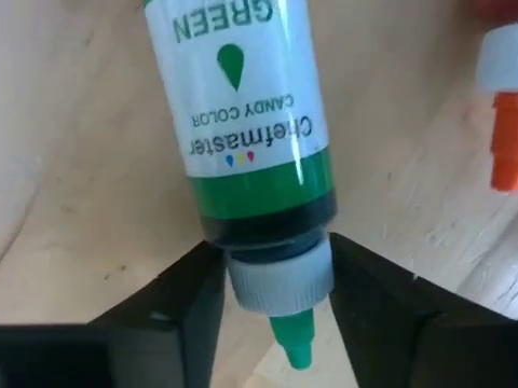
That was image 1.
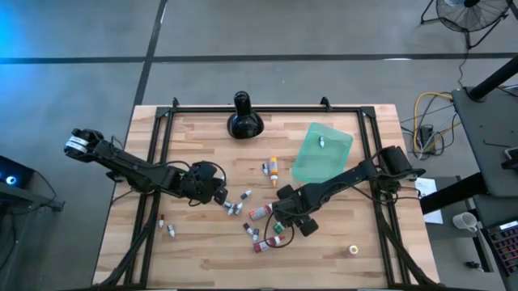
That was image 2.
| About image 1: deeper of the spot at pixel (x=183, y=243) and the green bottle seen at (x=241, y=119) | The spot at pixel (x=183, y=243). |
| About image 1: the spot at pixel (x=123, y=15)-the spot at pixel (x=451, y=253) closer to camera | The spot at pixel (x=123, y=15). |
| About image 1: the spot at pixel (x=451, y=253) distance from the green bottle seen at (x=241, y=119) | 9.0 centimeters. |
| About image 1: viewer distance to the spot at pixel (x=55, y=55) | 9.1 centimeters. |
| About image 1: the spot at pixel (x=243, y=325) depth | 11.6 centimeters. |
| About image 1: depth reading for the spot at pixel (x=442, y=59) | 10.2 centimeters. |
